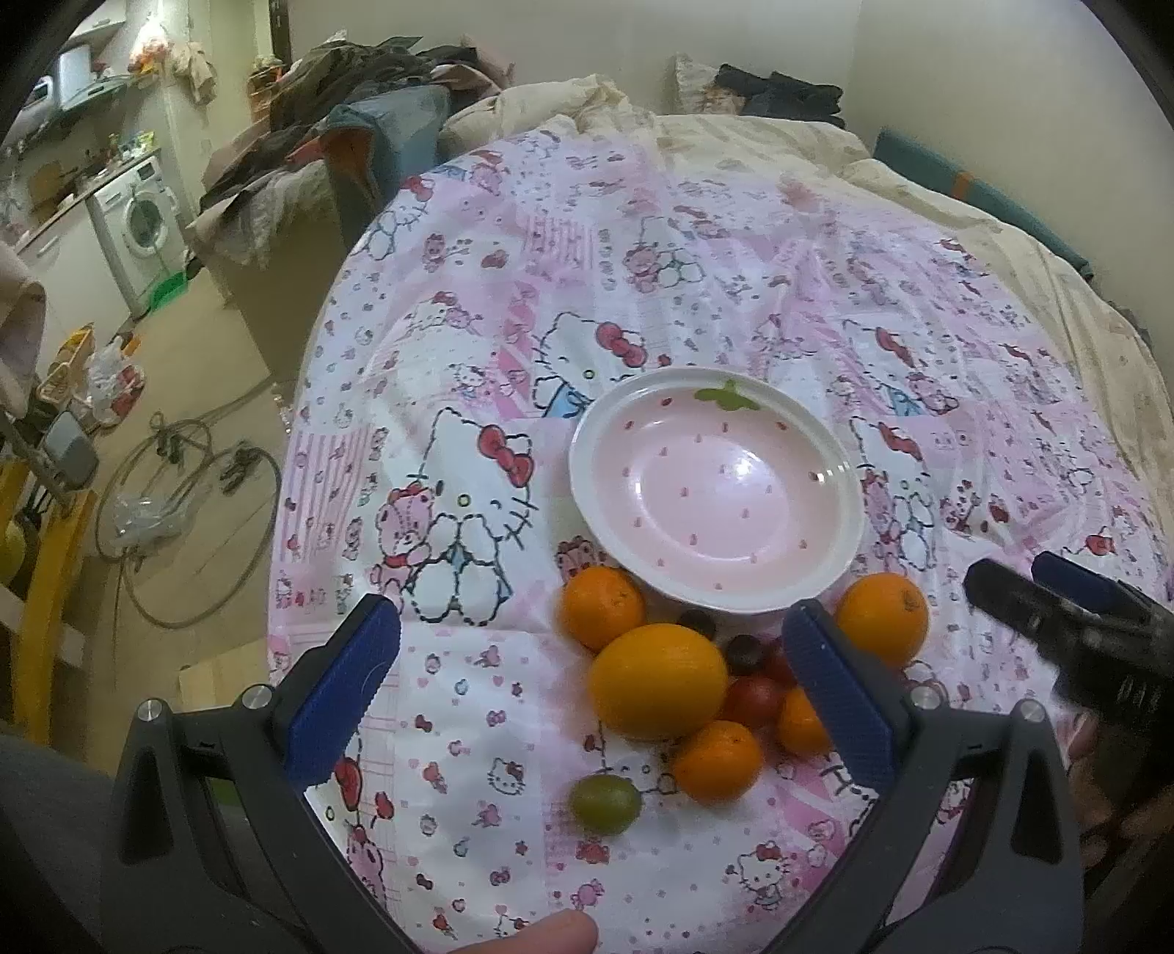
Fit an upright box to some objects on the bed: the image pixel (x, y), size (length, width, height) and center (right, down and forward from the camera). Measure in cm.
- green lime: [603, 804], [3.0, 2.7, 1.6], [0.8, 14.5, 16.2] cm
- yellow orange fruit: [720, 762], [4.0, 3.8, 2.2], [6.0, 13.2, 17.2] cm
- yellow orange fruit: [653, 682], [6.0, 4.9, 3.4], [3.1, 9.4, 18.9] cm

